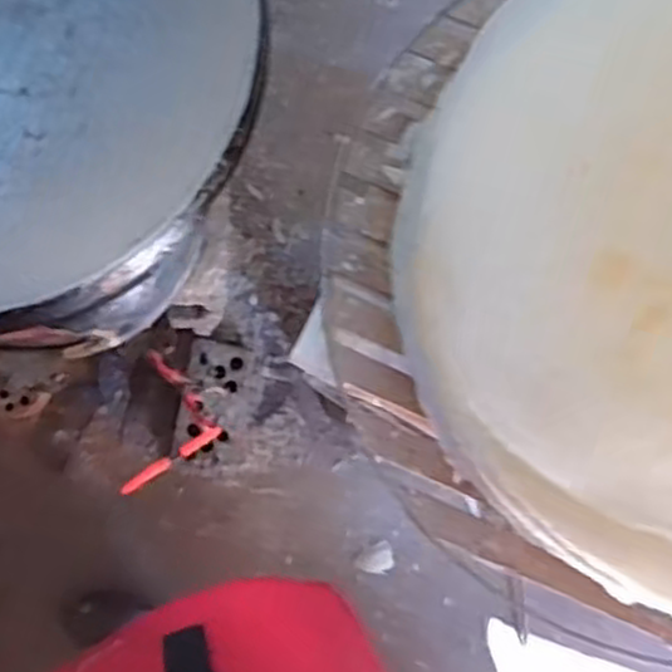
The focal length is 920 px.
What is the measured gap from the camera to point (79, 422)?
136.1 cm

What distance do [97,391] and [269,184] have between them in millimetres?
430

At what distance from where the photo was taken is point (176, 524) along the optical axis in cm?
139.4

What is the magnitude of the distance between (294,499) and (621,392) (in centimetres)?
96.7

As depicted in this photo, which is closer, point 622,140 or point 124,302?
point 622,140

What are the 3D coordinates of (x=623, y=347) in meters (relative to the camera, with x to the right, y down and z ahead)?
(0.139, 0.004, 0.483)

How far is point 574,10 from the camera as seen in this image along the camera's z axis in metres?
0.52

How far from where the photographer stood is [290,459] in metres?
1.41

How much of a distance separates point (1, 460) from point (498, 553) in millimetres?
937

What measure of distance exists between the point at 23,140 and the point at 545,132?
0.982ft

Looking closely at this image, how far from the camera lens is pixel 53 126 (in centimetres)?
53.0

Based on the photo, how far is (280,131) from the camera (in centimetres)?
146.7

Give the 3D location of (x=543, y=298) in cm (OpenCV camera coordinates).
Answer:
(10.3, -2.1, 49.0)

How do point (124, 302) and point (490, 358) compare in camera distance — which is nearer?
point (490, 358)

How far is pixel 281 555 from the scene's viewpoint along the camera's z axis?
4.575 ft

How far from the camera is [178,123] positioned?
54.4 cm

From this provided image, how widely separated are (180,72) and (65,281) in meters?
0.15

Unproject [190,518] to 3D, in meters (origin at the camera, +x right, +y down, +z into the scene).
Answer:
(-0.225, 0.272, 1.400)

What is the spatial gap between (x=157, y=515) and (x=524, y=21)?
1.05 m

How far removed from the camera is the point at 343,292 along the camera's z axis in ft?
1.97
